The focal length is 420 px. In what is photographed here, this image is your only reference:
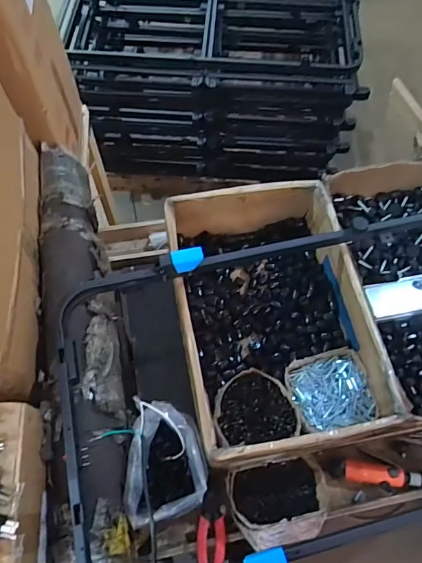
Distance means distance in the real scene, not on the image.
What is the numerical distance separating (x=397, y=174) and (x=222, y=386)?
0.68 m

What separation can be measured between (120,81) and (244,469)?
136.9 cm

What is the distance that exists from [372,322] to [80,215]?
604 mm

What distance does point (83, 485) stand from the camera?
1.956ft

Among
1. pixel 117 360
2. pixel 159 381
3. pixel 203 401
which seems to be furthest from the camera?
pixel 159 381

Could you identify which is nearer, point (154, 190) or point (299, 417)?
point (299, 417)

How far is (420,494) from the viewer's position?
2.544ft

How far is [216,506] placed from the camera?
2.646 ft

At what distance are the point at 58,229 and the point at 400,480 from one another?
81.9cm

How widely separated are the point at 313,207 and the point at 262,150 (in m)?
0.92

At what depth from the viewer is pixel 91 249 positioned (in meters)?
0.82

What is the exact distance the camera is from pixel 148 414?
69.7 centimetres

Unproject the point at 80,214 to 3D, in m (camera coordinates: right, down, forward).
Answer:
(-0.262, -0.133, 0.863)

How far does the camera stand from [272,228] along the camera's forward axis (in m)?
1.00

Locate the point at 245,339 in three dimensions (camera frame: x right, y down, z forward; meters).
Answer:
(0.075, 0.129, 0.914)

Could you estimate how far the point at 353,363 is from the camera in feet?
2.73

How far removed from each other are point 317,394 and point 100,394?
409mm

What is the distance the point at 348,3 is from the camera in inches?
66.18

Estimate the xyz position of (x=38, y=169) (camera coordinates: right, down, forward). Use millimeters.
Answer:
(-357, -230, 899)

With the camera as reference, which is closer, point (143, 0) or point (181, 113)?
point (181, 113)

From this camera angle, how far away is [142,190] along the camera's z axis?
6.436 feet

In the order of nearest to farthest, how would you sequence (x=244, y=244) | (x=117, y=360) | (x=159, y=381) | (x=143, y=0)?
(x=117, y=360), (x=159, y=381), (x=244, y=244), (x=143, y=0)
